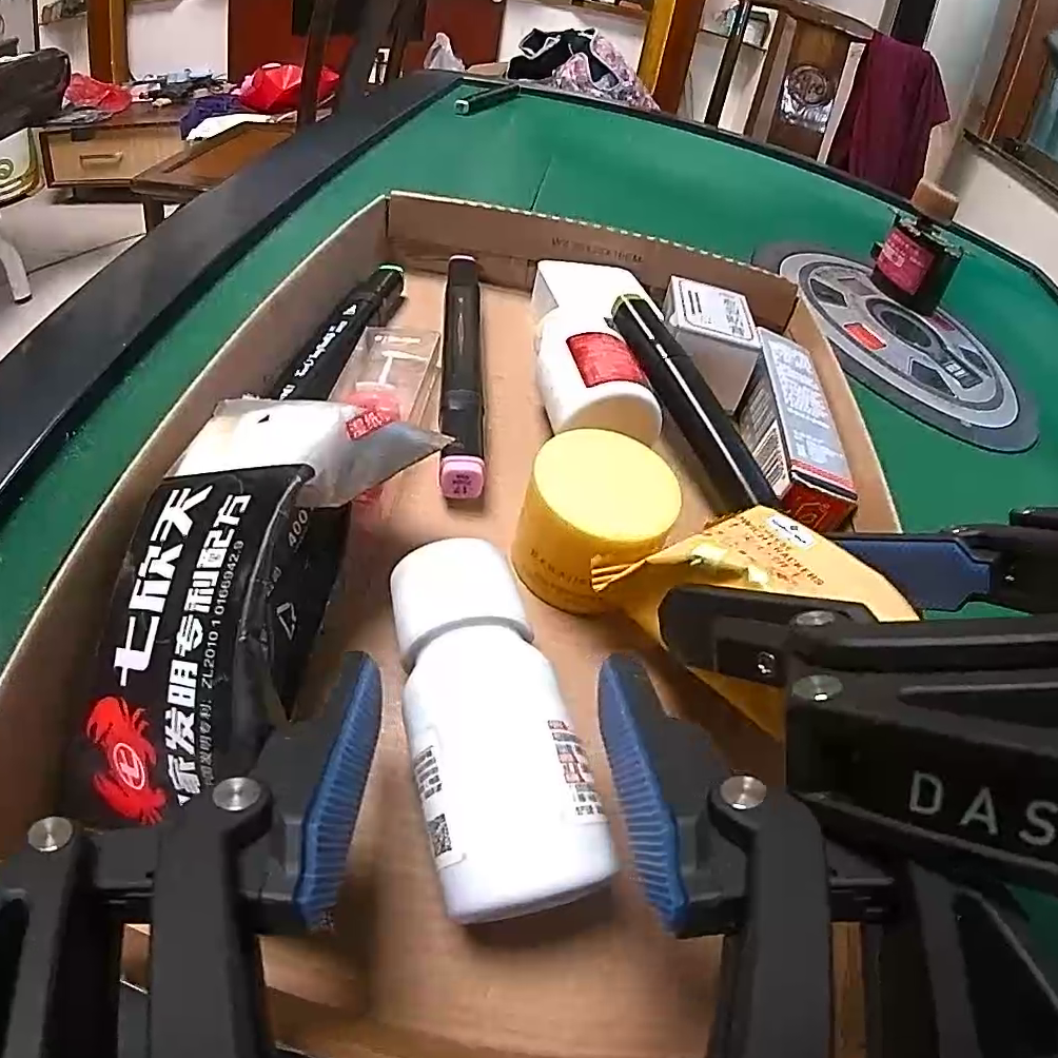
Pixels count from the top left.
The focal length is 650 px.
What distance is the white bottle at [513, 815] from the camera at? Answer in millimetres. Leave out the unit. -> 101
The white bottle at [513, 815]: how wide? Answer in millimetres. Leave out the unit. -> 30
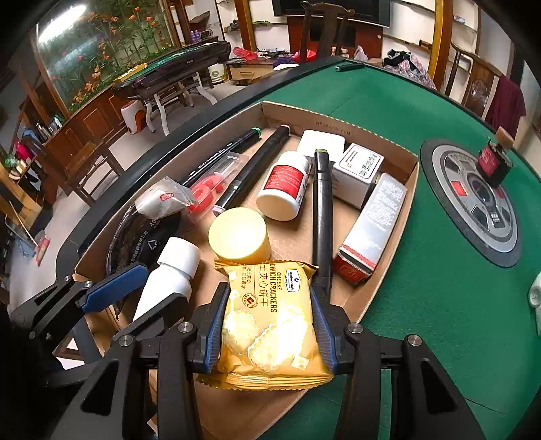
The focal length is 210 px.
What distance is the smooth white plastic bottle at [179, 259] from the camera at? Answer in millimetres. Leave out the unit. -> 132
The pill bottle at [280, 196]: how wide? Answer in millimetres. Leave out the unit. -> 30
